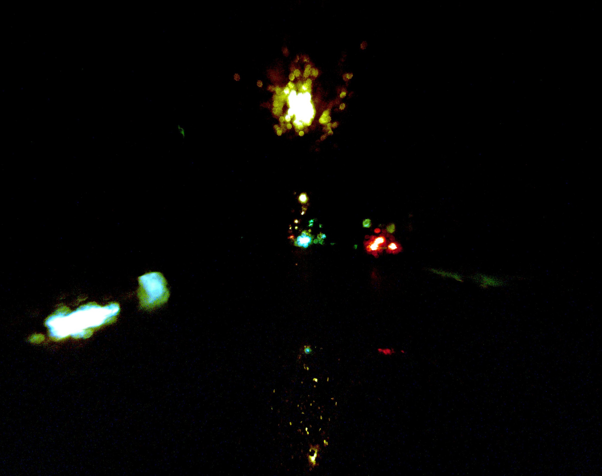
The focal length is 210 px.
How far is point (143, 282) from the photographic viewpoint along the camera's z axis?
3893 millimetres

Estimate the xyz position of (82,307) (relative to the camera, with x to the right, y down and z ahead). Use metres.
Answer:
(-2.65, 0.80, 2.55)

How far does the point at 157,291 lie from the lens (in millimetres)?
4044

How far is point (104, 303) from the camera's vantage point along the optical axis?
283 centimetres

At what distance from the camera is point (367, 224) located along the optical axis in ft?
81.3

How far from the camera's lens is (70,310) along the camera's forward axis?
2.40 meters

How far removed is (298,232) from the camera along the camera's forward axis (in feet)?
135

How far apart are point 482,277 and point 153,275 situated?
7.49 metres

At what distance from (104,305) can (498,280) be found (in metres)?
7.33

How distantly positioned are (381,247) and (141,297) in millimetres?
12344

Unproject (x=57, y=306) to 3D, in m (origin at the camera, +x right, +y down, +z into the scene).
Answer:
(-2.79, 0.75, 2.41)

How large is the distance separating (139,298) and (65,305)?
1607 millimetres

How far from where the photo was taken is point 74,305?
253cm

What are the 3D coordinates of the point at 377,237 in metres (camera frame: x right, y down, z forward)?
(8.36, -0.30, 23.50)

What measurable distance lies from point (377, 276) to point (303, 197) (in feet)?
100

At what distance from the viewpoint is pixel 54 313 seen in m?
2.27

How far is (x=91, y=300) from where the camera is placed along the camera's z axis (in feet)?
9.18

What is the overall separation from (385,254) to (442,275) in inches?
265
